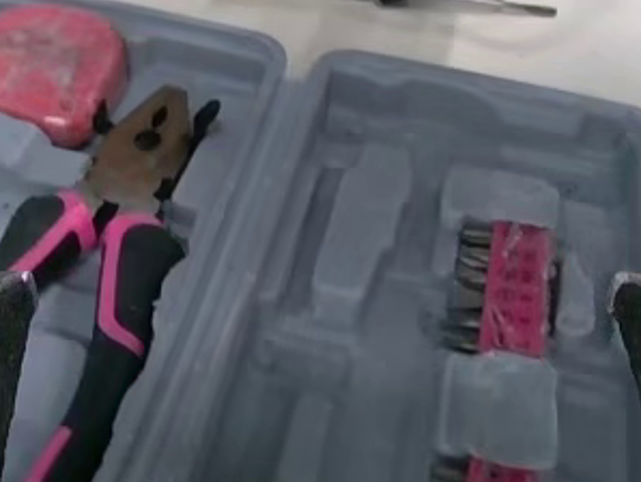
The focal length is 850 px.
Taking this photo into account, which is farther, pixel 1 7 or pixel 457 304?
pixel 1 7

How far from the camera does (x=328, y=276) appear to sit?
235 millimetres

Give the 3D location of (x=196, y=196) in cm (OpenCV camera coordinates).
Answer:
(-3.7, -1.3, 24.9)

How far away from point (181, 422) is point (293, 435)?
2.8cm

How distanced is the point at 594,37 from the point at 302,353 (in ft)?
0.658

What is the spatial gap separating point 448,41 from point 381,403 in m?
0.168

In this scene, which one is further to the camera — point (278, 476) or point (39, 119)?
point (39, 119)

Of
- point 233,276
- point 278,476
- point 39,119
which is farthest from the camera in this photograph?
point 39,119

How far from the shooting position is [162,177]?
25.1 centimetres

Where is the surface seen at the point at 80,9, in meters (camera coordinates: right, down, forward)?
(-0.085, -0.082, 0.294)

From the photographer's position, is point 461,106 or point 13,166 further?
point 461,106

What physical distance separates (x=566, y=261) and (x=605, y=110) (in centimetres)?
6.7

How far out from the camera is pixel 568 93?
0.290 metres

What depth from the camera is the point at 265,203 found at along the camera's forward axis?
24.7 centimetres

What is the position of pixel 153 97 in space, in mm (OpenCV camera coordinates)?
(-54, -47, 273)

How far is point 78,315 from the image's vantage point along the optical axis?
224 millimetres

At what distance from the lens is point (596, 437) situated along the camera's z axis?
0.719 feet

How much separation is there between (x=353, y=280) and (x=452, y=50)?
0.437 ft

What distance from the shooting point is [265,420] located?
0.687ft

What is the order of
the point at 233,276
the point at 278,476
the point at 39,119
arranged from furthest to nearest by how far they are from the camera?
the point at 39,119
the point at 233,276
the point at 278,476

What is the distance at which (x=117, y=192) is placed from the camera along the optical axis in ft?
0.807

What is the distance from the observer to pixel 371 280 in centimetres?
23.7

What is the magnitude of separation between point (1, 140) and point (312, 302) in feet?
0.360
